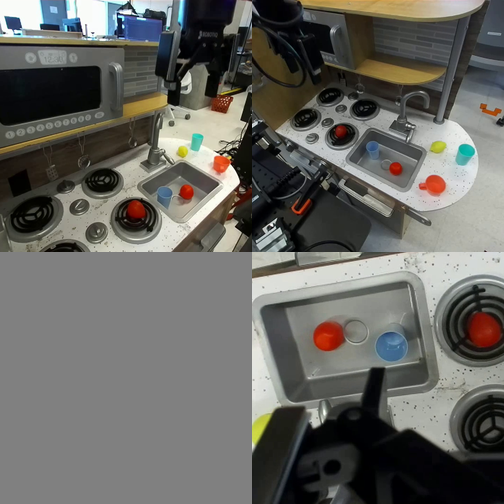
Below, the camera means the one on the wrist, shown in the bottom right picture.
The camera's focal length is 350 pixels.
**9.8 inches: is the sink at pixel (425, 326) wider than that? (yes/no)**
No.

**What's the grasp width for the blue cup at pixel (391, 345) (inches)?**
1.8 inches.

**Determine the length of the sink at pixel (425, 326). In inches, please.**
9.5 inches.

